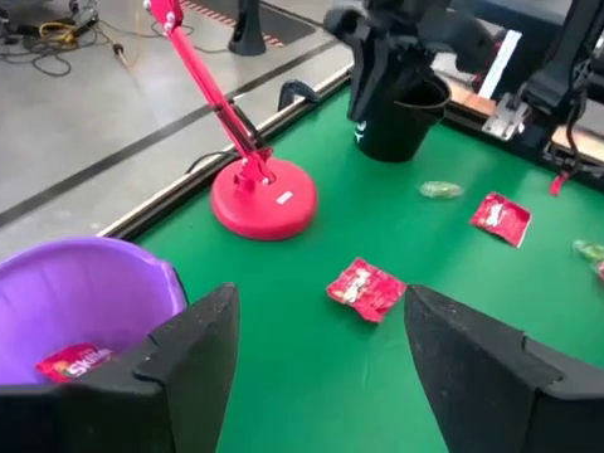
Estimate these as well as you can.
[request] Please report how much more distance separates the camera from the spot at pixel (92, 38) than from the spot at pixel (55, 116).
[reply] Something like 0.60 meters.
[request] When you look at this photo, can you tell me which of the two, the spot at pixel (103, 67) or the spot at pixel (281, 413), is positioned farther away from the camera that took it?
[reply] The spot at pixel (103, 67) is the more distant one.
[request] What's the depth of the spot at pixel (286, 63) in this frame?
[reply] It's about 2.69 meters away.
[request] Camera distance of the spot at pixel (327, 374)?
[reply] It's 0.42 meters away.
